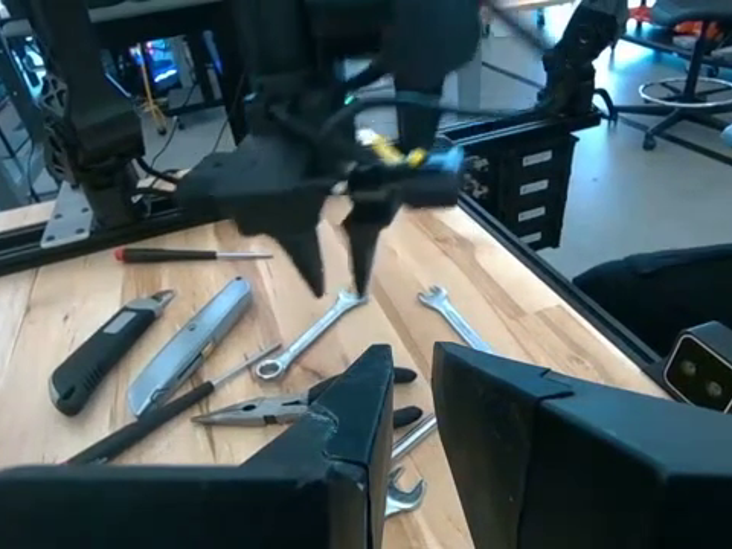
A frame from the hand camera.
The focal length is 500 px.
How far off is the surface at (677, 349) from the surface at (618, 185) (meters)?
~2.002 meters
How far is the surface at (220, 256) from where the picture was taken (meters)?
~0.520 meters
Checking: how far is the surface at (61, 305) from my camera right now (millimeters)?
~482 millimeters
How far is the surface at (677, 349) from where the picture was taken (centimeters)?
~30.2 centimeters
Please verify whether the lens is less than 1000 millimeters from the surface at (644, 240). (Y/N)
N
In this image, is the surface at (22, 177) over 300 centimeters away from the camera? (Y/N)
N
